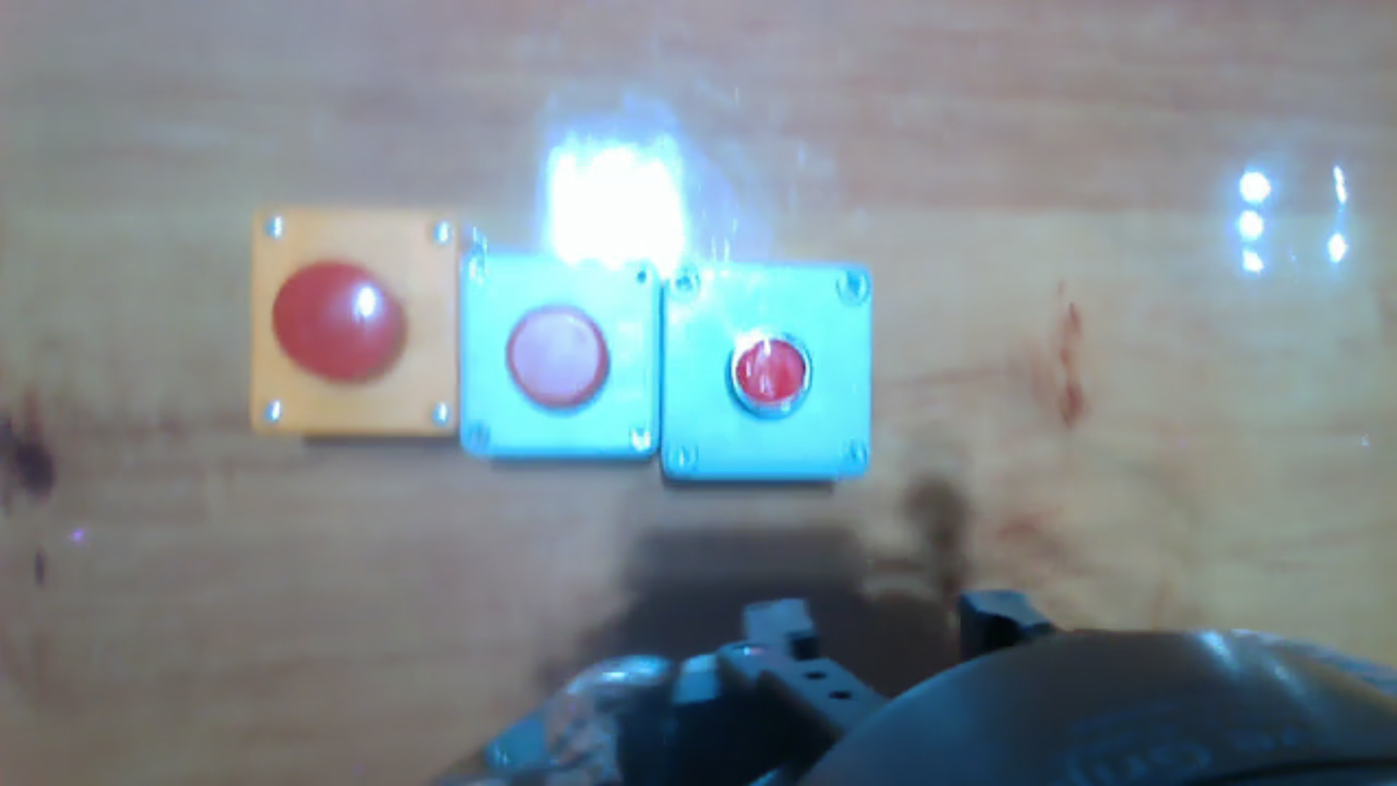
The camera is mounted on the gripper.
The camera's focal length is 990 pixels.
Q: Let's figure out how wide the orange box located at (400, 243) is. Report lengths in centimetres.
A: 7.1 cm.
